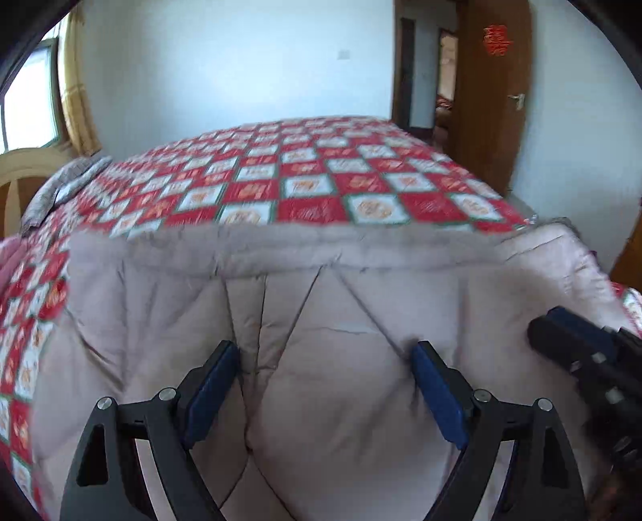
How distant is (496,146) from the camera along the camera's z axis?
1522mm

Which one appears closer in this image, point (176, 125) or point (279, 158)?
point (279, 158)

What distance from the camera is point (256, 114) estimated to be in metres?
1.597

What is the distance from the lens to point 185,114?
1438mm

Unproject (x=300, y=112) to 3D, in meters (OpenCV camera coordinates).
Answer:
(-0.191, -1.305, 1.664)

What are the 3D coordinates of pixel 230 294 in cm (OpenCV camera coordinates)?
(-6.1, 1.2, 15.4)

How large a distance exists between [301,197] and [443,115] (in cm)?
398.1

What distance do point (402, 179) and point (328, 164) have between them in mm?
161

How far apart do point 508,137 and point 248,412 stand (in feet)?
7.533

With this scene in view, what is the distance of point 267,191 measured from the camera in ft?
1.275

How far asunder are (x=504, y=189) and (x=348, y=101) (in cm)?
149.5

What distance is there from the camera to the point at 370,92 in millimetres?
1612

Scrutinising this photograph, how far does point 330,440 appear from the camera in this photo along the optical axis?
91 mm

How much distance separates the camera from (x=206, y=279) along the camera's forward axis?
0.530ft

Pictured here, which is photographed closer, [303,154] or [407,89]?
[303,154]

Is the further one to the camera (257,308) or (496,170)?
(496,170)

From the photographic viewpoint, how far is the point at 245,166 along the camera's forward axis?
1.612ft
